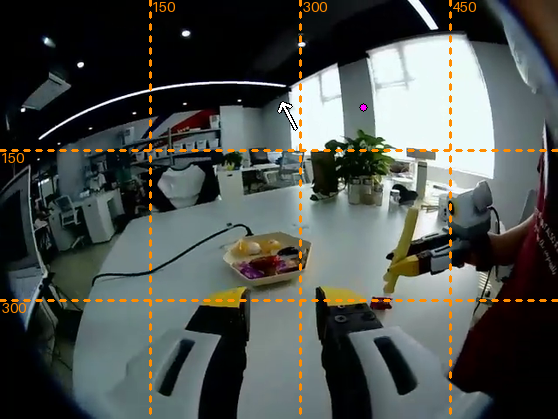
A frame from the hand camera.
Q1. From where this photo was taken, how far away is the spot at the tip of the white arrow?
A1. Its depth is about 412.9 centimeters.

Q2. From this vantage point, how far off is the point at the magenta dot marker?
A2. I'd estimate 226.5 centimeters.

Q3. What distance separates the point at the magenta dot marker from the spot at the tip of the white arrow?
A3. Somewhere around 251.4 centimeters.

